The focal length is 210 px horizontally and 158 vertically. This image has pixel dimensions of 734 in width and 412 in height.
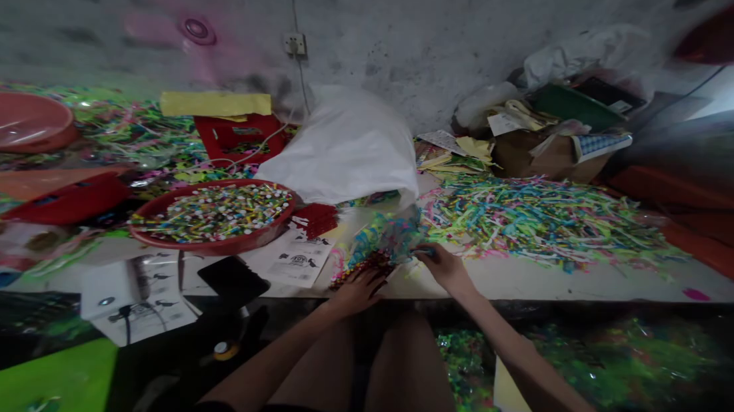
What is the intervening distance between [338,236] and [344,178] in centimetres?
24.4

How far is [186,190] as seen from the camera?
63.0 centimetres

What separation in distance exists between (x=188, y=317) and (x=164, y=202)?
0.38 meters

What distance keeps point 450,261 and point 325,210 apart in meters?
0.38

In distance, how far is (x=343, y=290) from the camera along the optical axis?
43.8 cm

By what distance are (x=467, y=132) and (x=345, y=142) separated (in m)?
0.88

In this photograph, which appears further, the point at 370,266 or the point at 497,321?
the point at 370,266

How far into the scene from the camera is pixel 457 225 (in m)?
0.70

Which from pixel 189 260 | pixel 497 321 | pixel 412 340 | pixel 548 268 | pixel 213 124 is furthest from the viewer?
pixel 213 124

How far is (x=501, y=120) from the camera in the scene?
34.05 inches

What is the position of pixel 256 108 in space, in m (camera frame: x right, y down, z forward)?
(-0.363, -0.429, 0.733)

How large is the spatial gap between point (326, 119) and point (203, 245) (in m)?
0.62

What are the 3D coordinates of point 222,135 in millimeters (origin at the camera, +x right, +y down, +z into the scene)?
(-665, -433, 1025)

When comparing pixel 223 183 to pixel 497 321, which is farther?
pixel 223 183

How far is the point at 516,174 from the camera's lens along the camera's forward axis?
100.7 cm

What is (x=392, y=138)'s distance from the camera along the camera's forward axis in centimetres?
76.0

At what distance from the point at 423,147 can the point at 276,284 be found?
108.3 cm

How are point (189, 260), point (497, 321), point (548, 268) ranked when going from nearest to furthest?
point (497, 321), point (189, 260), point (548, 268)

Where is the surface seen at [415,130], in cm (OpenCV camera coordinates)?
(30.6, -62.3, 132.2)

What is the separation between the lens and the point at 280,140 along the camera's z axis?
0.89 metres

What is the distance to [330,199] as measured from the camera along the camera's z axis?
2.130 feet

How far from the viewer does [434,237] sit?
0.68 m

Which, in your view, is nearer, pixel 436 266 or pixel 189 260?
pixel 436 266
